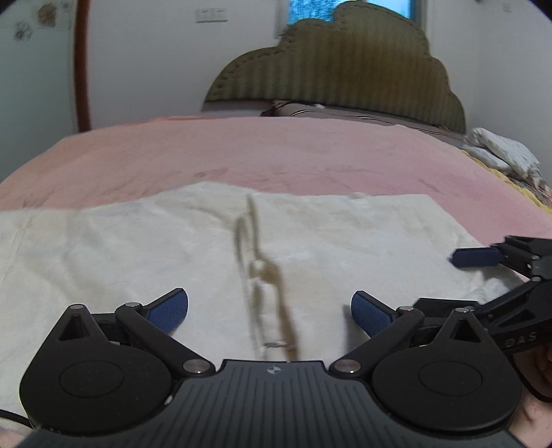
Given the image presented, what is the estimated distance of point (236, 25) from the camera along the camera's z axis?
3.352 ft

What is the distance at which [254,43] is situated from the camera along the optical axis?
1.100 m

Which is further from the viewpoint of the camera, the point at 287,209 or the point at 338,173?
the point at 338,173

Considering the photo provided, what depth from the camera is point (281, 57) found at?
1.139 metres

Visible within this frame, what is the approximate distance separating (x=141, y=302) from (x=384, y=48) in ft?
5.619

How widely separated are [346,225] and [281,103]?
1.208 meters

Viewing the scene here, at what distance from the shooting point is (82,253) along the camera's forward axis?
0.154 m

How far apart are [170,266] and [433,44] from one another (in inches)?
80.94

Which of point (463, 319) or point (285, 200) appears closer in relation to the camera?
point (463, 319)

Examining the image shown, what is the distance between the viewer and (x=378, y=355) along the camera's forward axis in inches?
2.54

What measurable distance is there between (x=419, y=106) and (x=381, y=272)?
1.804m

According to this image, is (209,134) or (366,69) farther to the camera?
(366,69)

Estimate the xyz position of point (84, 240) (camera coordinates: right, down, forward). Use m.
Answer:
(-0.150, 0.008, 0.165)

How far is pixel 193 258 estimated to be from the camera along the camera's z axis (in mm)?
169

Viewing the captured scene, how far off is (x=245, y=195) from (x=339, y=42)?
1410 mm

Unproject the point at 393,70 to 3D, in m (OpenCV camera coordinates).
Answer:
(0.754, -1.001, 1.257)

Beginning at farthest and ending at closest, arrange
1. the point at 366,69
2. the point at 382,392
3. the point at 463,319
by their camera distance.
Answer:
the point at 366,69 → the point at 463,319 → the point at 382,392

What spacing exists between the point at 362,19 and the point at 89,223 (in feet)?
5.389

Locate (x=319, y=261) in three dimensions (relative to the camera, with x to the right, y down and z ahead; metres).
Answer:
(0.033, 0.022, 0.178)

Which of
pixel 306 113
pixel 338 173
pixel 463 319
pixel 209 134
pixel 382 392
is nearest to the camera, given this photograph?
pixel 382 392

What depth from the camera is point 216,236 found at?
0.192 m

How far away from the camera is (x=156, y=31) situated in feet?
3.043

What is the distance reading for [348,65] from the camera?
47.73 inches
